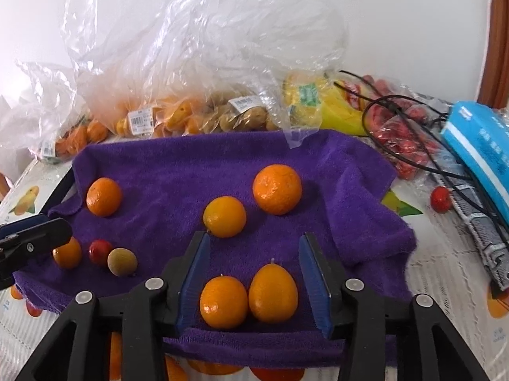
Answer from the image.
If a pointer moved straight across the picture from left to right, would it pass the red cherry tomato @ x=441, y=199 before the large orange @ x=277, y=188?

no

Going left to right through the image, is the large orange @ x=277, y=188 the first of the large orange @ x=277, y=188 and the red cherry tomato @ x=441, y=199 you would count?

yes

